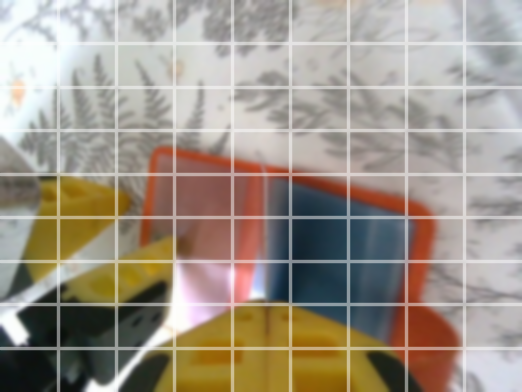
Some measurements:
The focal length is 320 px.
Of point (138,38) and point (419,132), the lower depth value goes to point (419,132).
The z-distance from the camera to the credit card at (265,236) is 15.1 cm.
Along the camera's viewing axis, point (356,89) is 13.8 cm out.
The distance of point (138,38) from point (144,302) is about 14.0 cm.
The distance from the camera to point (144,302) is 12.6 cm.
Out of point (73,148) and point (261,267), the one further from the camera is point (73,148).
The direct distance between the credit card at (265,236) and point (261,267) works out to 1.8 cm.
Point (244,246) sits 16.1 cm from the camera.
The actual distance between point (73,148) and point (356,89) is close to 17.1 cm.
